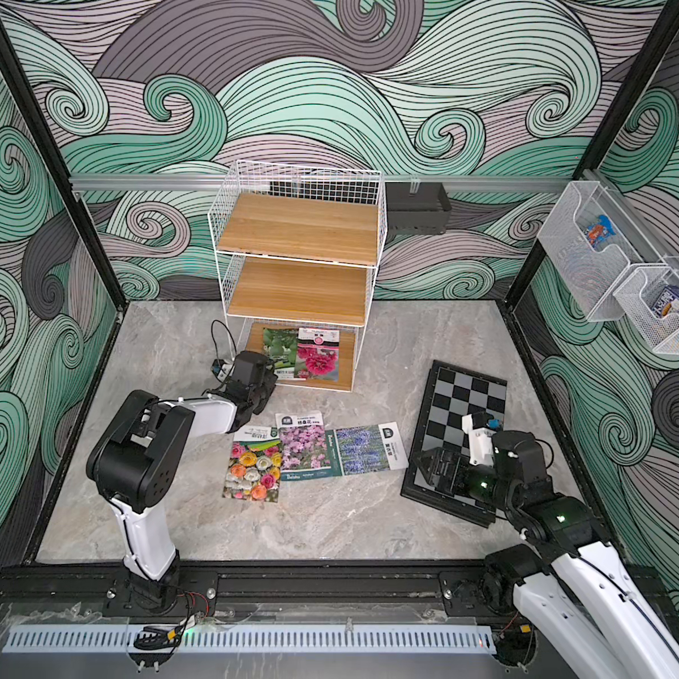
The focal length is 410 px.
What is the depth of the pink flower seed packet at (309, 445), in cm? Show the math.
Edges: (306, 411), (312, 479)
True span ≈ 15.8 cm
Apparent span = √((312 − 306)² + (479 − 411)²) = 68 px
Depth = focal length × true span / apparent span = 410 × 15.8 / 68 = 95.3 cm
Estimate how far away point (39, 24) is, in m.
0.748
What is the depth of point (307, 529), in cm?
82.5
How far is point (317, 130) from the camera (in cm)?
89.3
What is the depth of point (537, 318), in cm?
115.5
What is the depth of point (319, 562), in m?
0.799
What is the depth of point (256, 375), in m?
0.800
